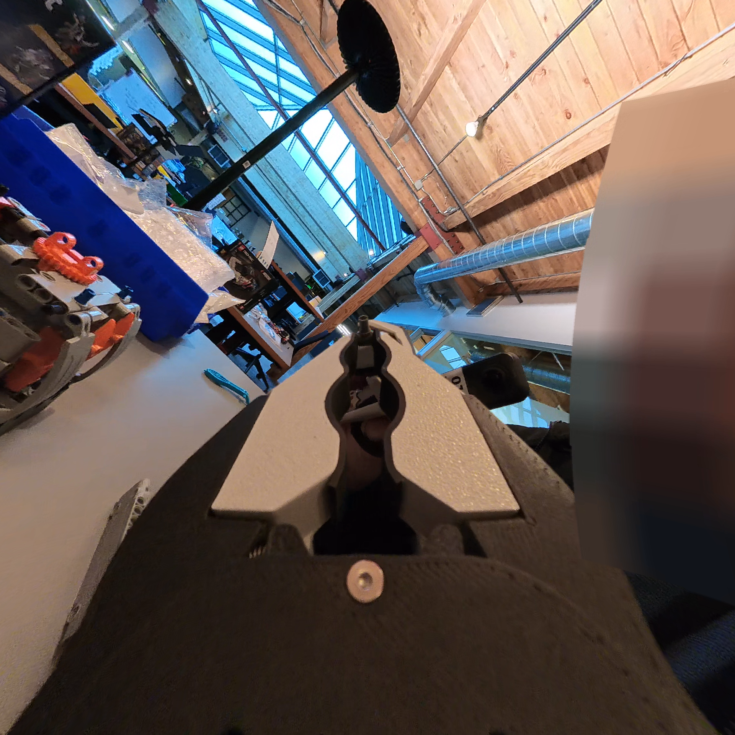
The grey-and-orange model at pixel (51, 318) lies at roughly 15.6 cm from the camera.
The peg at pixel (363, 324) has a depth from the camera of 13.9 cm.
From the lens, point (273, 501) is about 6.5 cm away.
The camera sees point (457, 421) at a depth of 8.5 cm.
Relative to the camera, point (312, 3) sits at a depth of 343.0 cm.
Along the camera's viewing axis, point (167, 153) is 253.4 cm out.
